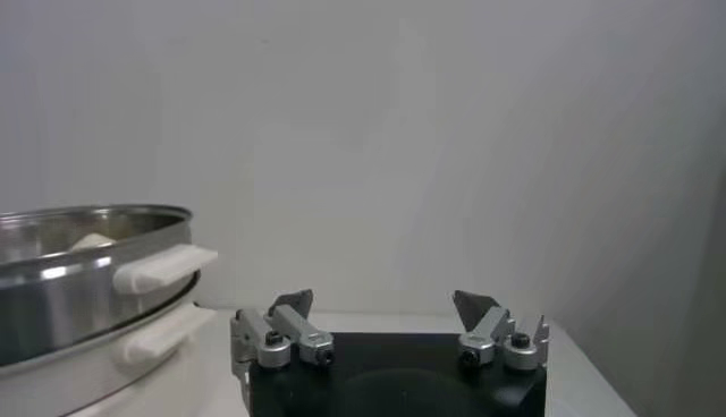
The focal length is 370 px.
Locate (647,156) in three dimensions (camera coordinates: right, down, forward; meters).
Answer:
(0.422, -0.080, 0.555)

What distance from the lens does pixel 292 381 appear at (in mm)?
133

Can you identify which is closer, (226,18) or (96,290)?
(96,290)

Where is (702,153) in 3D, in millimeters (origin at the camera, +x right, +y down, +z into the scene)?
(498, -84, 546)

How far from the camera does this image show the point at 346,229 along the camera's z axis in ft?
2.092

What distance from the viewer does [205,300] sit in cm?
69.5

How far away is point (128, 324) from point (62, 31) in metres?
0.623

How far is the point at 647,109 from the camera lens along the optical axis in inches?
21.40

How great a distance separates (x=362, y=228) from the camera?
24.95 inches

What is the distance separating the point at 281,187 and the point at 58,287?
393 millimetres

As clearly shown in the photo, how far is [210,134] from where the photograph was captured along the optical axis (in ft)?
2.113

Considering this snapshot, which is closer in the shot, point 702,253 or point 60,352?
point 60,352

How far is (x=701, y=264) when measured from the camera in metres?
0.573

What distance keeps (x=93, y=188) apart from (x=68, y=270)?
515 mm

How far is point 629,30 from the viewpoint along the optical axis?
1.738 feet

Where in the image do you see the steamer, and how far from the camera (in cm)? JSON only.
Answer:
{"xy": [79, 272], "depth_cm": 27.8}

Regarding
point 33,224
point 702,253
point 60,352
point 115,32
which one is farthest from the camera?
point 115,32

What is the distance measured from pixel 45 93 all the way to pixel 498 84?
2.591ft
